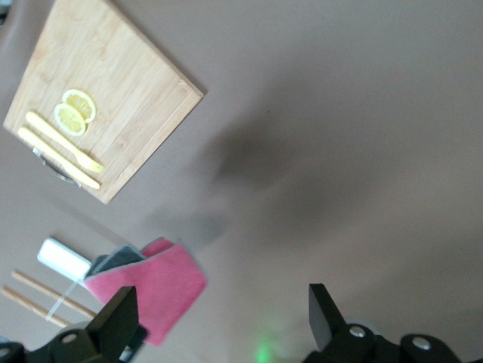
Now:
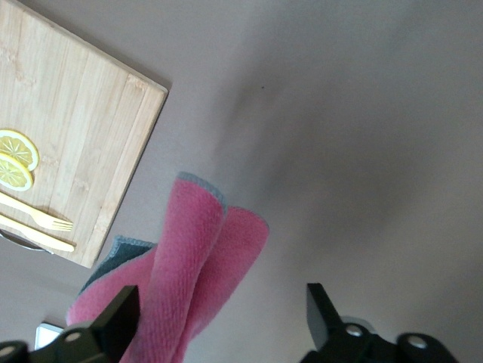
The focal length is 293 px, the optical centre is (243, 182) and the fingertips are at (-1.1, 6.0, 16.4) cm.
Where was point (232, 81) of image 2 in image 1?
[249, 101]
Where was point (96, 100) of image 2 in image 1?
[152, 89]
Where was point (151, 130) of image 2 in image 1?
[183, 118]
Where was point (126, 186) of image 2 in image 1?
[153, 152]
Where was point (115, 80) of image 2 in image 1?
[169, 80]
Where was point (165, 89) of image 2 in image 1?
[202, 94]
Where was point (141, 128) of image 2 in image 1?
[177, 116]
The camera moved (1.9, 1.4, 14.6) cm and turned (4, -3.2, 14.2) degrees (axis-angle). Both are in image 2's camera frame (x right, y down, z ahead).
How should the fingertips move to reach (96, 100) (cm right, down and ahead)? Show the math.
Match in image 1: (152, 89)
Lens distortion: small
Without the rotation = (152, 89) rotated by (-4, 3.2, -14.2) degrees = (154, 134)
Disparity in x = 154 − 96 = 58 px
Pixels from centre = 154 − 243 = -89 px
Depth = (focal length × move right − pixels from centre × move ahead) / disparity = (293 × 1.9 − (-89) × 14.6) / 58 = (556.7 − (-1299.4)) / 58 = 1856.1 / 58 = 32.0 cm
Right of the camera = (x − centre x) × depth / focal length = (96 − 243) × 32.0 / 293 = -16.1 cm
Down from the camera = (y − centre y) × depth / focal length = (100 − 182) × 32.0 / 293 = -9.0 cm
From the fingertips = (right, down, depth) − fingertips = (-16.1, -9.0, 32.0) − (-1.1, 6.0, 16.4) = (-15.0, -15.0, 15.6) cm
Between the fingers? no
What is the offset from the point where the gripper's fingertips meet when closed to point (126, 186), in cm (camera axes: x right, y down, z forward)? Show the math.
Match in image 1: (153, 152)
Lens distortion: small
Without the rotation = (153, 152) rotated by (-4, 3.2, -14.2) degrees = (169, 193)
Disparity in x = 169 − 126 = 43 px
Pixels from centre = 169 − 243 = -74 px
Depth = (focal length × move right − pixels from centre × move ahead) / disparity = (293 × 1.9 − (-74) × 14.6) / 43 = (556.7 − (-1080.4)) / 43 = 1637.1 / 43 = 38.1 cm
Right of the camera = (x − centre x) × depth / focal length = (126 − 243) × 38.1 / 293 = -15.2 cm
Down from the camera = (y − centre y) × depth / focal length = (186 − 182) × 38.1 / 293 = 0.5 cm
From the fingertips = (right, down, depth) − fingertips = (-15.2, 0.5, 38.1) − (-1.1, 6.0, 16.4) = (-14.1, -5.5, 21.7) cm
Between the fingers? no
